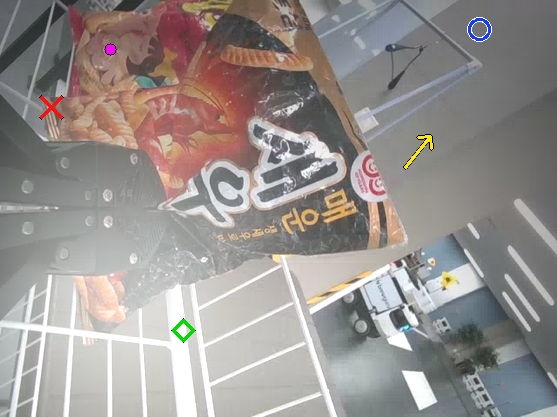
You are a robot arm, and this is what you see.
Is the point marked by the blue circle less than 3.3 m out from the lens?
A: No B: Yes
B: Yes
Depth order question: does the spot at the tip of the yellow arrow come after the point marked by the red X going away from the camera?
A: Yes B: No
A: Yes
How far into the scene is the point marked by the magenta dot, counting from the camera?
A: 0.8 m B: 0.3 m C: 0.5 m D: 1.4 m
B: 0.3 m
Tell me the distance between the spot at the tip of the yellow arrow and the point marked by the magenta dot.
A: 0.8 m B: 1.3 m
B: 1.3 m
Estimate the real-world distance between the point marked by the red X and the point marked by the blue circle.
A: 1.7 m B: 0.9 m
A: 1.7 m
